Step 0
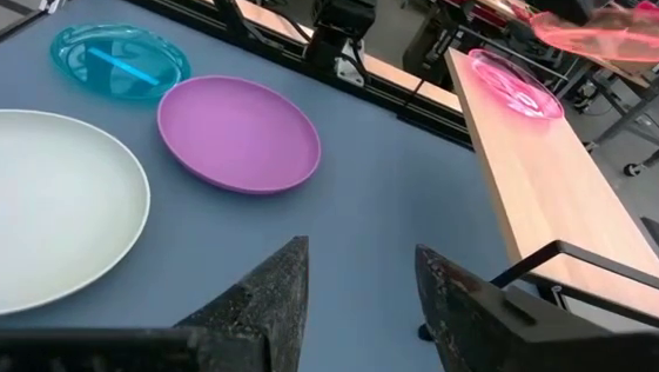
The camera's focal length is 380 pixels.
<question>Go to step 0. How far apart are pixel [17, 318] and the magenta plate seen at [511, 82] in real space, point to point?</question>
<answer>601 mm</answer>
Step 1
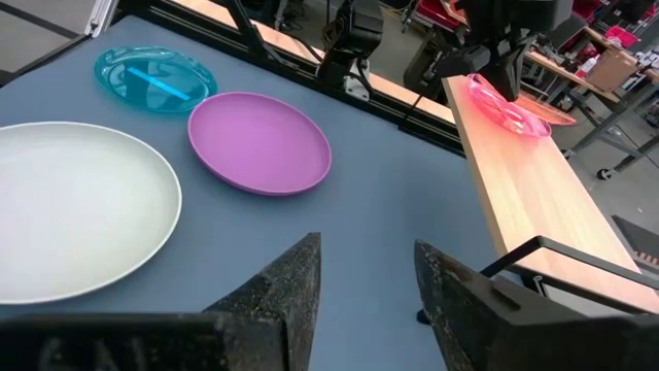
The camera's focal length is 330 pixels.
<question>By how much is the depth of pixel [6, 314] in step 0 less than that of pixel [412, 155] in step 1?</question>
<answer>365 mm</answer>
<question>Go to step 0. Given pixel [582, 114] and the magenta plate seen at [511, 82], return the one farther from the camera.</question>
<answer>pixel [582, 114]</answer>
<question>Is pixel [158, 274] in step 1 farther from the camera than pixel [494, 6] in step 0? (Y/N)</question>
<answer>N</answer>
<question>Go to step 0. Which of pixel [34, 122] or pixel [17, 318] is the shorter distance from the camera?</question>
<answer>pixel [17, 318]</answer>
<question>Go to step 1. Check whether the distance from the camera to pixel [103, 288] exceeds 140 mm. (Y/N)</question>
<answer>Y</answer>
